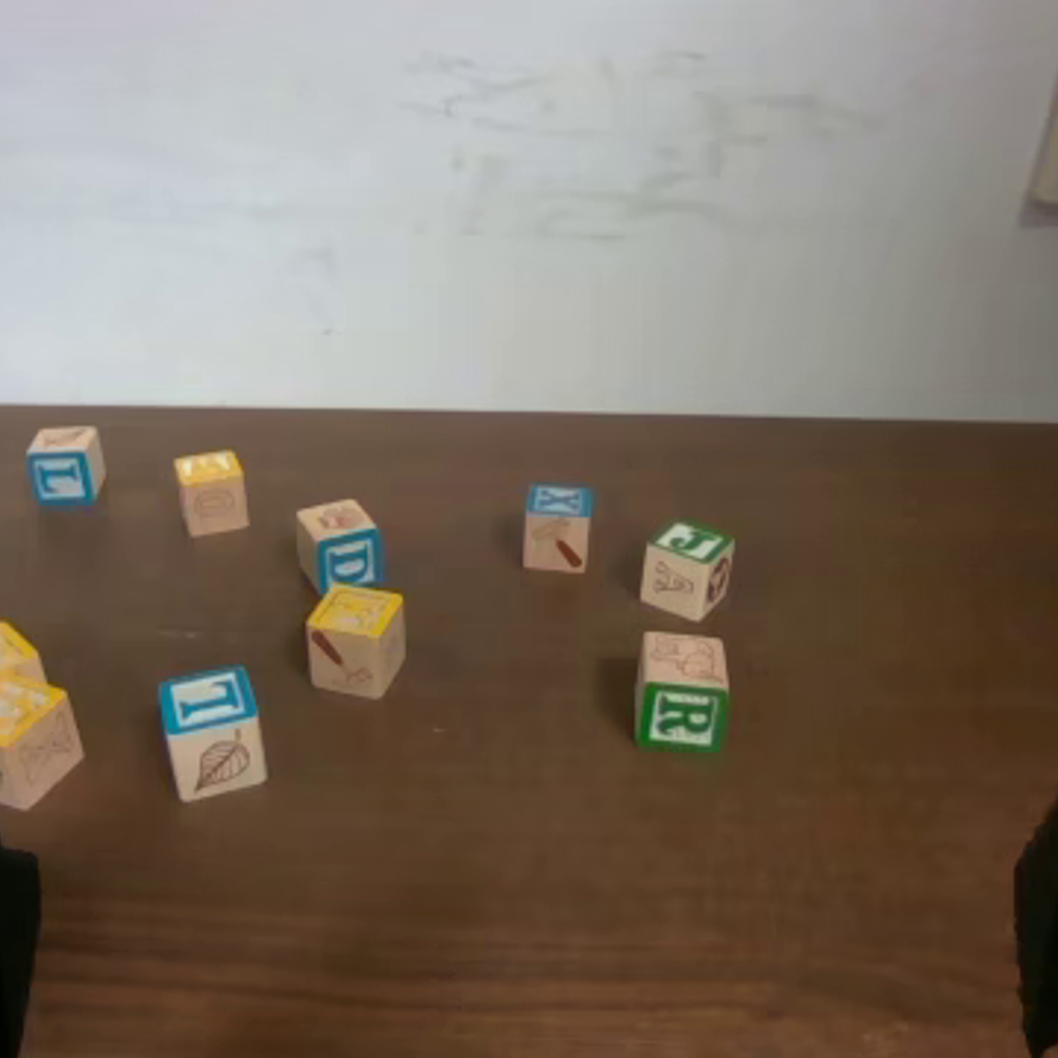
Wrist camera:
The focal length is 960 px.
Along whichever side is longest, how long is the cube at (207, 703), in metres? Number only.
0.041
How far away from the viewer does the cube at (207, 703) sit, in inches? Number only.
12.7
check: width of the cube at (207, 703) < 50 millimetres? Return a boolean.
true
